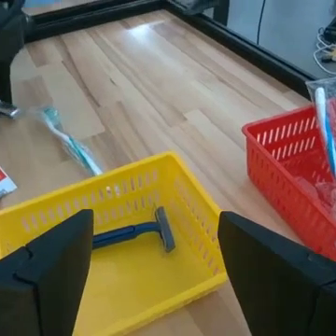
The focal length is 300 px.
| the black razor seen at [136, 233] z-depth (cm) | 25.0 |
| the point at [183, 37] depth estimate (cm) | 53.5 |
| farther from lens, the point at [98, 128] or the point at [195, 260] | point at [98, 128] |
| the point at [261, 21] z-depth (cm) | 266.3 |
